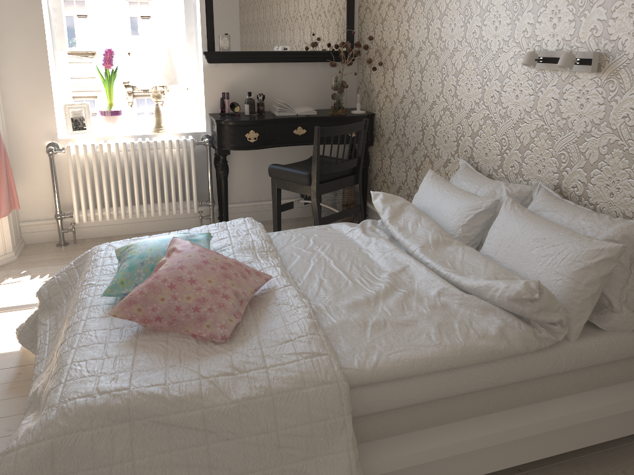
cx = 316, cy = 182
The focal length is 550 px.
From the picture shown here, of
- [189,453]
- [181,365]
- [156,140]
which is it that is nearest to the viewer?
[189,453]

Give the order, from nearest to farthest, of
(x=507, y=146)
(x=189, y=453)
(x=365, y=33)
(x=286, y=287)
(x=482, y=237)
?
(x=189, y=453) → (x=286, y=287) → (x=482, y=237) → (x=507, y=146) → (x=365, y=33)

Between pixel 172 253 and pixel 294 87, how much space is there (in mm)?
2422

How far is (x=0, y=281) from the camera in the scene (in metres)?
3.07

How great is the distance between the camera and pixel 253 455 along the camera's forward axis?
4.13ft

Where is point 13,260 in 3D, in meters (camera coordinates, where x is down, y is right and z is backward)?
(0.48, -1.86, -3.35)

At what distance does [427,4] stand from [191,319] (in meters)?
2.23

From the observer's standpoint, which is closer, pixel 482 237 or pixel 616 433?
pixel 616 433

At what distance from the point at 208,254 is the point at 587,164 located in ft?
4.57

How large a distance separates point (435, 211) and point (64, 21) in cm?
279

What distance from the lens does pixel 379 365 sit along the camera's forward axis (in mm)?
1438

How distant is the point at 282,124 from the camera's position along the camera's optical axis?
359 centimetres

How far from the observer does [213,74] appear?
12.3 ft

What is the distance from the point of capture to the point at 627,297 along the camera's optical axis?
5.59ft

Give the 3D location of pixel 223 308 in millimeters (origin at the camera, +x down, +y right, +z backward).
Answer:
(351, -259, -1516)

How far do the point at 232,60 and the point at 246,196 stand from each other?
98 centimetres

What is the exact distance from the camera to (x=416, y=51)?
3160 millimetres

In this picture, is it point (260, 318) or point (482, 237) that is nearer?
point (260, 318)

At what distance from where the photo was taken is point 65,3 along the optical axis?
3.60 metres

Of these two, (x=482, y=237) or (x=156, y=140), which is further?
(x=156, y=140)

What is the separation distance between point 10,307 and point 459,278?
2.26m

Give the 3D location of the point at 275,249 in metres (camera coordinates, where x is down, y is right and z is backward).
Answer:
(0.26, -0.16, -2.08)

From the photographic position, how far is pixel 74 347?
148 centimetres
